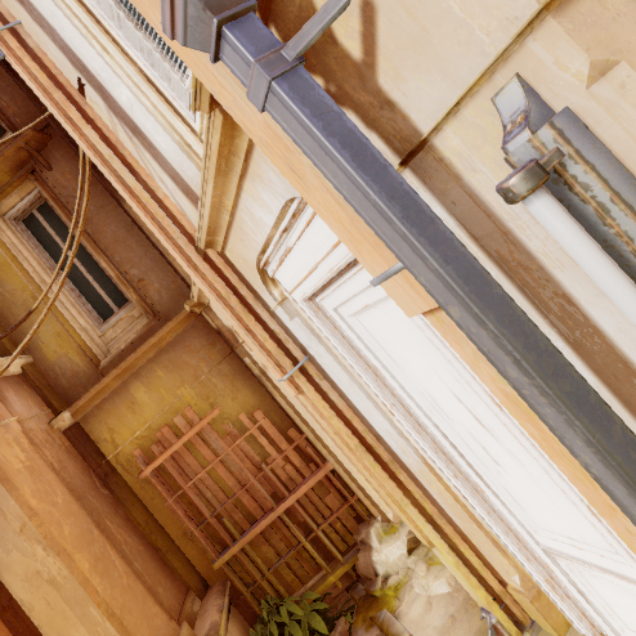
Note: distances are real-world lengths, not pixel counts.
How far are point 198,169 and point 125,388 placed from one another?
3.82m

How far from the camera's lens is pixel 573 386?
1185 mm

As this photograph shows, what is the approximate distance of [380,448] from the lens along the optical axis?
3.90 meters

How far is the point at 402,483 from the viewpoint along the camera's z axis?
3955mm

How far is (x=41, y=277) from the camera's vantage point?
635 centimetres

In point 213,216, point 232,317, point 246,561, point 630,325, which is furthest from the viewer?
point 246,561

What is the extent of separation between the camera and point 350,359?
3475 millimetres

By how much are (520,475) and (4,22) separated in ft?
20.2

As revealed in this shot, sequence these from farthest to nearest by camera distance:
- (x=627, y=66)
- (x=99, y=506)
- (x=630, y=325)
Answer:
(x=99, y=506), (x=630, y=325), (x=627, y=66)

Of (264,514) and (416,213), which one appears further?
(264,514)

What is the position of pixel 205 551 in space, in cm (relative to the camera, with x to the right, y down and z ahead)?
(-166, 337, 615)

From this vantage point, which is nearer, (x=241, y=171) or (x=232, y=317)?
(x=241, y=171)

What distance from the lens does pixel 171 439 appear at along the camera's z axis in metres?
6.08

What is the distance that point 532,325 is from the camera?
3.90 ft

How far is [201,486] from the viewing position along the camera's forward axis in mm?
6123

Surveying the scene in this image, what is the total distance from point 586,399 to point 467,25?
1.02 metres

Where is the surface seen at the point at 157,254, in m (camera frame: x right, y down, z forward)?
(-2.55, -1.01, 6.26)

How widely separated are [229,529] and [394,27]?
6.38 metres

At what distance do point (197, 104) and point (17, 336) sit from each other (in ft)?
20.2

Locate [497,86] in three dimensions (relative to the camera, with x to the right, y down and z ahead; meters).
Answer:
(0.45, -0.59, 1.04)

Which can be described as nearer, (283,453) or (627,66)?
(627,66)

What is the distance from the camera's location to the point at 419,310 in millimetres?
1608

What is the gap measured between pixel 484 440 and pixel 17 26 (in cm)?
554
